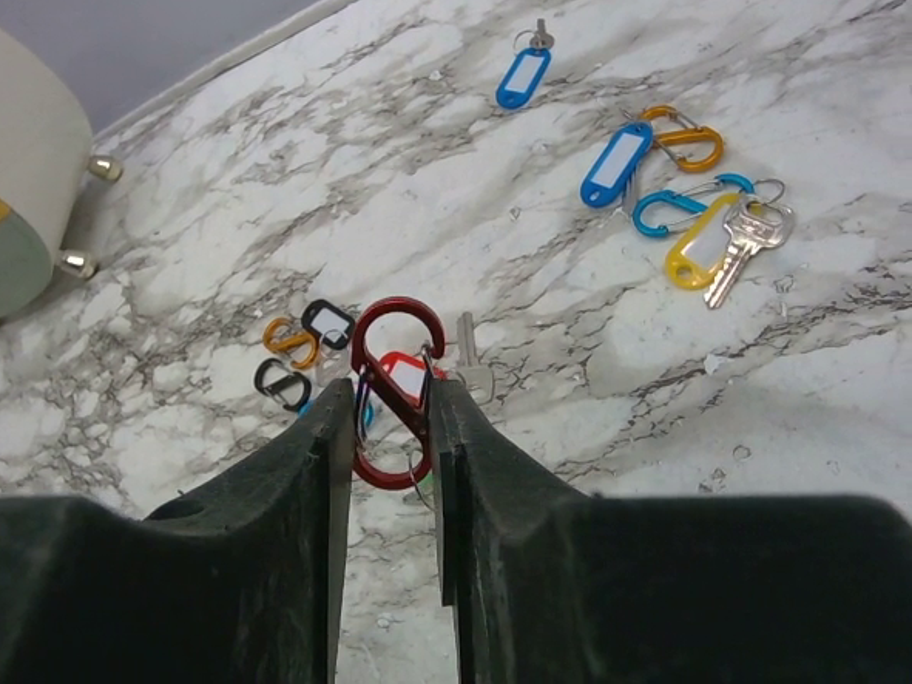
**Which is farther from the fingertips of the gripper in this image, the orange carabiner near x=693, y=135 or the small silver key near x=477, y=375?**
The orange carabiner

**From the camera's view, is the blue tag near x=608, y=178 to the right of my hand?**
Yes

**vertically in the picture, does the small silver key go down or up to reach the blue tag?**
Up

